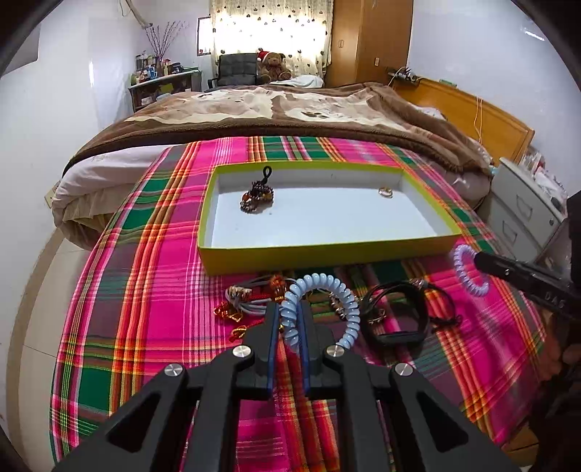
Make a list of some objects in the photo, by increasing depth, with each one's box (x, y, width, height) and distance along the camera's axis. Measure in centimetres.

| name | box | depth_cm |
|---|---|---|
| black wristband | [360, 279, 100, 72] | 16.3 |
| yellow-green white box | [198, 160, 263, 115] | 25.1 |
| brown patterned blanket | [64, 82, 424, 92] | 110.2 |
| black office chair | [208, 53, 49, 36] | 176.7 |
| brown teddy bear | [258, 50, 34, 33] | 184.0 |

